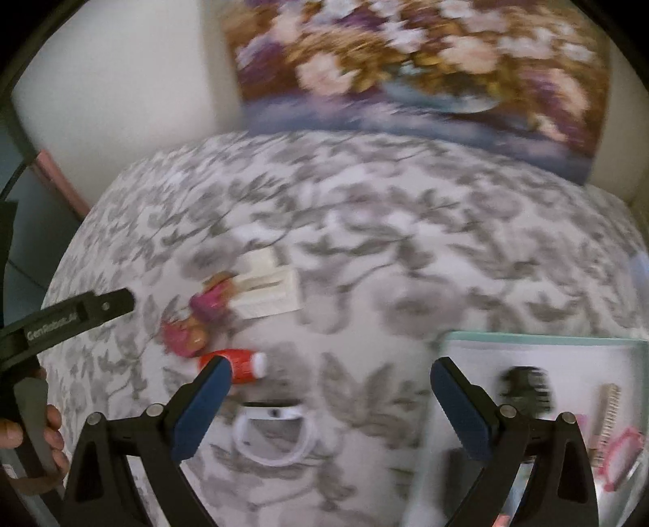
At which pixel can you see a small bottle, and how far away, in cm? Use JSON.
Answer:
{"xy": [239, 365], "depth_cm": 16.5}

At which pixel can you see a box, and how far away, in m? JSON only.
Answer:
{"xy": [269, 290], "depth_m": 0.180}

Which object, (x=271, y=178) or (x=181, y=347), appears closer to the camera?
(x=181, y=347)

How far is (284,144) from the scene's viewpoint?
0.331m

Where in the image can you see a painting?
(426,68)

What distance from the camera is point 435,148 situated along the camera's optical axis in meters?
0.281

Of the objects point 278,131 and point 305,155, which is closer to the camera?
point 305,155

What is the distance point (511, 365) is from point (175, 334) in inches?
10.41

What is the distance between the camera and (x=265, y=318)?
0.203 metres

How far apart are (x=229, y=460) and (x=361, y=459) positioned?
0.102 meters

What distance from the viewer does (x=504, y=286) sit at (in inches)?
7.11

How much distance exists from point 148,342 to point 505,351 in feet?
1.082

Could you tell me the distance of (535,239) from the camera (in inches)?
7.69

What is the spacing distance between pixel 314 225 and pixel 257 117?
0.264m

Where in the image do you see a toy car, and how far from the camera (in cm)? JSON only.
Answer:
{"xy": [525, 384], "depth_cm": 11.6}

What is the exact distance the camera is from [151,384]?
0.186m

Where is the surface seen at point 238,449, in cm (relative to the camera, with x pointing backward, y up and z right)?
(-15.3, -12.7, -7.0)

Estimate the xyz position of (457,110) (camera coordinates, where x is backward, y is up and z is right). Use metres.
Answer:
(-0.243, 0.238, 0.174)

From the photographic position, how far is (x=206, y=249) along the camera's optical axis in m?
0.245

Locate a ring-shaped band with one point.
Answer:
(273, 431)

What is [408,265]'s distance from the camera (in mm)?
204

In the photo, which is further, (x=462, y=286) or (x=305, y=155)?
(x=305, y=155)

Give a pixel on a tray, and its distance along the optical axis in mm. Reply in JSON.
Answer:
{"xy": [527, 338], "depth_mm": 134}
